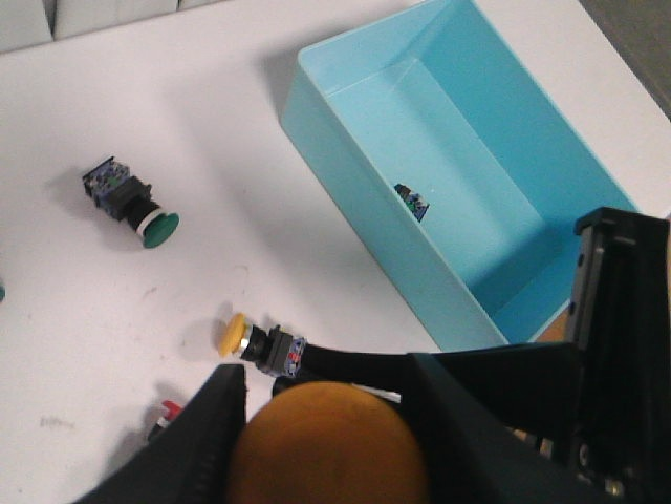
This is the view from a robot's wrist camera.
<question>Distance of the spot at pixel column 348, row 333 relative to the spot at pixel column 568, row 197 (centimetres)?</question>
<answer>29.8 centimeters</answer>
<question>Distance of the spot at pixel column 64, row 130 relative to the spot at pixel column 450, row 213 (centimetres)?</question>
<answer>38.9 centimeters</answer>
<question>Distance of the spot at pixel column 263, row 118 relative to the spot at pixel column 614, row 443 (centimetres)?</question>
<answer>44.0 centimeters</answer>
<question>Which is farther out, the spot at pixel column 614, row 443 or the spot at pixel column 568, row 197?</question>
<answer>the spot at pixel column 568, row 197</answer>
<question>Is the spot at pixel column 450, row 213 nearer the camera than the spot at pixel column 252, row 214, or is it the reverse?</question>
<answer>the spot at pixel column 252, row 214</answer>
